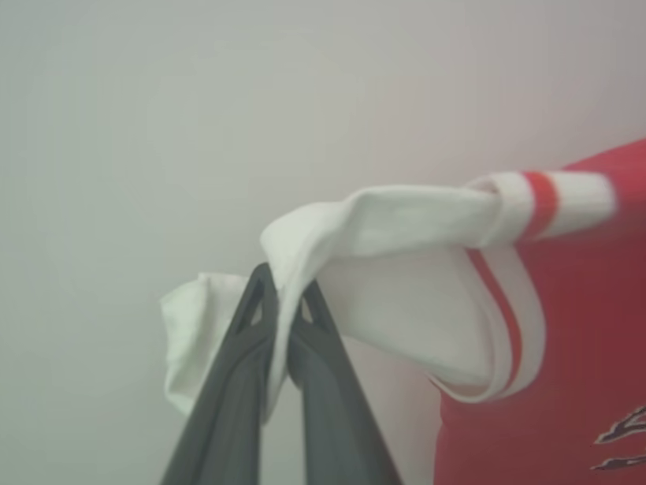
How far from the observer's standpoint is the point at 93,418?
0.345m

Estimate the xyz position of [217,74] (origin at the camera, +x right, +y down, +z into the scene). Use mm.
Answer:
(-69, -109, 246)

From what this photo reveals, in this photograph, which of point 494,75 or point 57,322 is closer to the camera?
point 494,75

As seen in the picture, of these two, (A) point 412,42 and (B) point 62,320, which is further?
(B) point 62,320

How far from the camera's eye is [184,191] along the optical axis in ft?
0.902

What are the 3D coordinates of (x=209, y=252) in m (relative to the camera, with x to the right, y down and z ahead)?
(-0.088, 0.008, 0.292)

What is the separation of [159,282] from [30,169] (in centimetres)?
12.4

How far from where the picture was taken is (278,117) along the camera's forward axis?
0.259 meters

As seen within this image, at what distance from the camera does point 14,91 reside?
0.239m

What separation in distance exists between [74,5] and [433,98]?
8.98 inches

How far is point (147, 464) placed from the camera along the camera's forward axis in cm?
36.8

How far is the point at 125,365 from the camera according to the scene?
1.069 ft

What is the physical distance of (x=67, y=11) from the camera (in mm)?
215

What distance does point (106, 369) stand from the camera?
0.326m

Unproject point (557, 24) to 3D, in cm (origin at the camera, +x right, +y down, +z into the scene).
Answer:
(14.3, -13.3, 24.0)

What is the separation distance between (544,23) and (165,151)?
0.258 metres

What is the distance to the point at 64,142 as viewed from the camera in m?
0.258

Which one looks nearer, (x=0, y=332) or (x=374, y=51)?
(x=374, y=51)

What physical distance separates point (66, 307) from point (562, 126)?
0.399 meters

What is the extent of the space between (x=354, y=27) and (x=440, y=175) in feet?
0.371

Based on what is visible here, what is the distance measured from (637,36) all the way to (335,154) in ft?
0.655
